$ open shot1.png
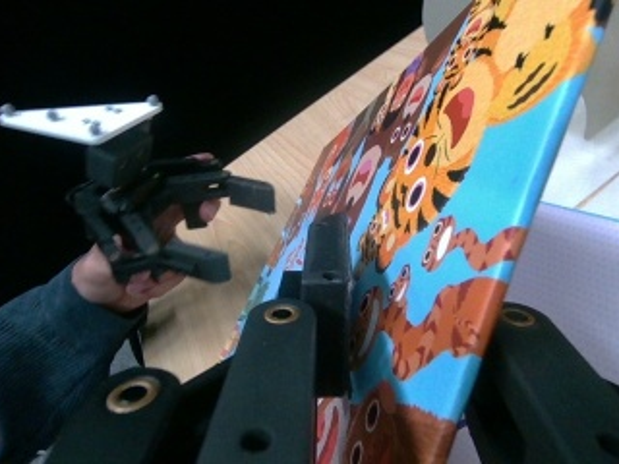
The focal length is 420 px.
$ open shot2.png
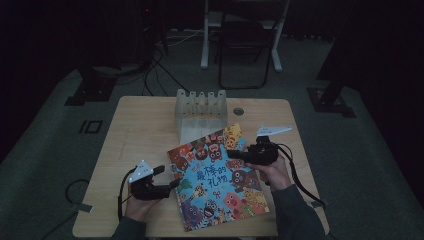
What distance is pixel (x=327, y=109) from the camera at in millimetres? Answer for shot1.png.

About 564 mm

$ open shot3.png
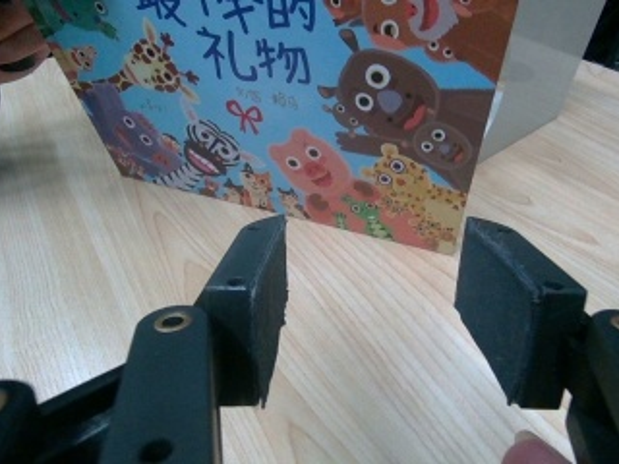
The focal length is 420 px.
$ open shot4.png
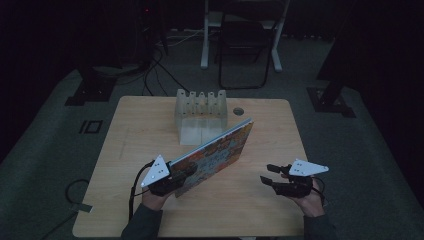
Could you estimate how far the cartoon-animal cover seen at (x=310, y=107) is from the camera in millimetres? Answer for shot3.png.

About 226 mm

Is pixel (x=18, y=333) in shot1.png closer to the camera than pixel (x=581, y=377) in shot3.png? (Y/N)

N

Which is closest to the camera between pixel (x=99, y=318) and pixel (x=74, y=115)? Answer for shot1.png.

Pixel (x=74, y=115)

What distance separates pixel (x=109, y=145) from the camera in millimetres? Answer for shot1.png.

About 274 mm

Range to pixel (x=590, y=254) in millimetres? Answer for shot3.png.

About 259 mm

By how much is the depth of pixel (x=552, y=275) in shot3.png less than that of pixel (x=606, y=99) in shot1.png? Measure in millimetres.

214 mm

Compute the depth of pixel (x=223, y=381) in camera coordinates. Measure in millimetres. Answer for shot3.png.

About 78 mm

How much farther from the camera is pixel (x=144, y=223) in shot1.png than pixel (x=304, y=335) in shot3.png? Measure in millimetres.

50 mm

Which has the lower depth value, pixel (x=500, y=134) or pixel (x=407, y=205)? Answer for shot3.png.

Pixel (x=407, y=205)

